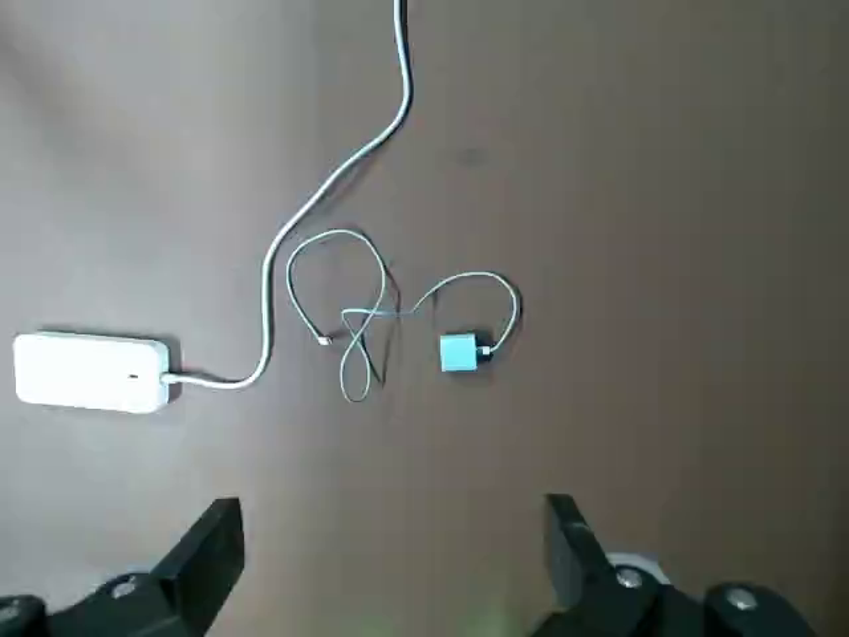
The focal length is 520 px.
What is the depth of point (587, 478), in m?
0.655
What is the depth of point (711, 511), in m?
0.654
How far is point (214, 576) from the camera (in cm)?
12.2
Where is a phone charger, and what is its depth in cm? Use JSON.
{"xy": [63, 370], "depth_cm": 63.2}
